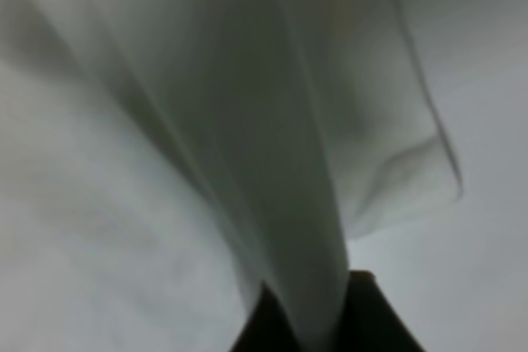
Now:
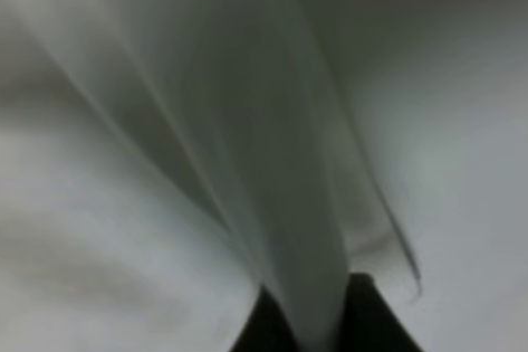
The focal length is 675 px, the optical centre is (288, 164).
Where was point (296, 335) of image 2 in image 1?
on the gripper
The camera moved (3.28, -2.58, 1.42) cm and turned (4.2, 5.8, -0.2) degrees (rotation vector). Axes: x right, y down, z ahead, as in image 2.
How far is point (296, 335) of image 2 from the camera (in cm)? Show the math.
In image 1: it moves with the camera, so can't triangulate
Depth ≈ 10.5 cm
